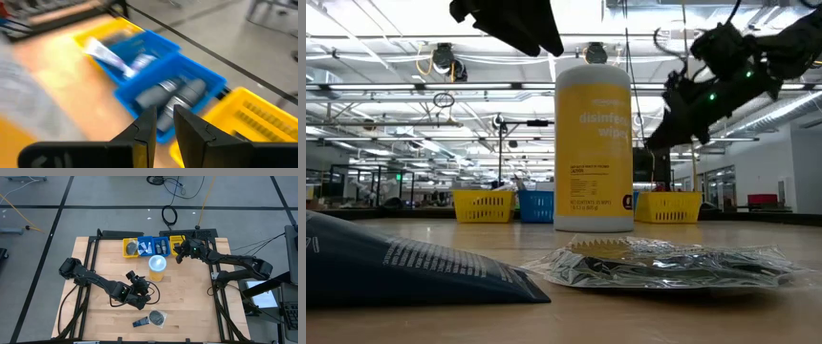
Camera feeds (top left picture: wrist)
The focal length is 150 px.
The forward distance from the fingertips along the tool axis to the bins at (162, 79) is 19.0 centimeters.
